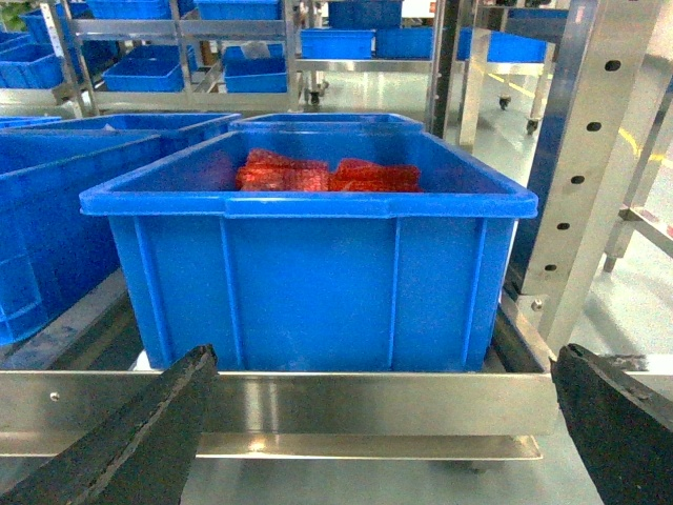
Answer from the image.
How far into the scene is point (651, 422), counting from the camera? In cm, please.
approx. 7.4 centimeters

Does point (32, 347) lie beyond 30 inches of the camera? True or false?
false

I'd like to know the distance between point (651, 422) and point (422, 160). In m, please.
approx. 0.671 meters

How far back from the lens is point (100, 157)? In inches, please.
approx. 21.1 inches

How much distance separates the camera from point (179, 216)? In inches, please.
approx. 12.4 inches

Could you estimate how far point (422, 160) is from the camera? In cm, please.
approx. 71.1 centimeters

